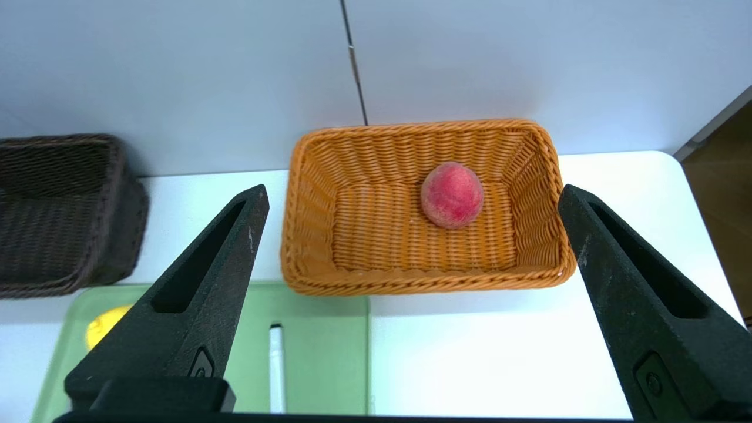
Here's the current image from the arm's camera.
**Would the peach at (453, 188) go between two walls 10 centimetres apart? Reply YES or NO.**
YES.

